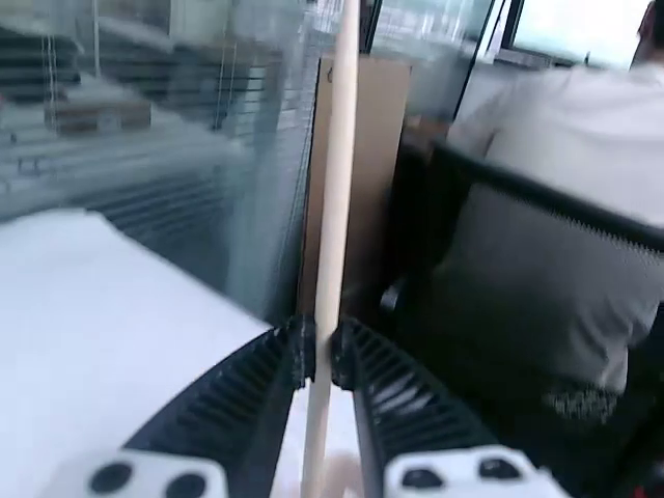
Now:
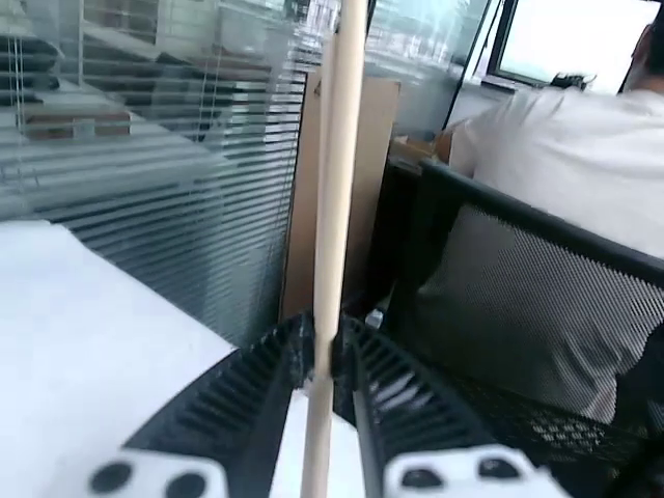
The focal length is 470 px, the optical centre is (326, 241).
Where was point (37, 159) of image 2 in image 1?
[66, 152]
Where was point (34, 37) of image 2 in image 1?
[57, 34]
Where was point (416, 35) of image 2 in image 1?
[429, 13]
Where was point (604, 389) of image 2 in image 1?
[616, 360]
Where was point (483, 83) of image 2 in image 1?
[496, 60]
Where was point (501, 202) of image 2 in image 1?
[511, 179]
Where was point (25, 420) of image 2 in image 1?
[70, 391]
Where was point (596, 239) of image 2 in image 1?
[605, 212]
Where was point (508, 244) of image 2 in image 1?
[519, 220]
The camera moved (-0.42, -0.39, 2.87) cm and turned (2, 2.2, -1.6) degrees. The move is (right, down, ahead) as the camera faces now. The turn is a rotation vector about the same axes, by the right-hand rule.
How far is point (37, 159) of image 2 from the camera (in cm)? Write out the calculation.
Same point in image 1: (66, 152)
Lens distortion: small
With the camera's turn undone = (66, 152) rotated by (-2, -2.2, 1.6) degrees = (46, 160)
Shift in x = 46 - 37 = 9 px, too small to triangulate
Depth ≈ 67.3 cm
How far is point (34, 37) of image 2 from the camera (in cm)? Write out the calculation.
Same point in image 1: (57, 34)
Lens distortion: small
With the camera's turn undone = (57, 34) rotated by (-2, -2.2, 1.6) degrees = (43, 41)
Shift in x = 43 - 34 = 9 px, too small to triangulate
Depth ≈ 61.8 cm
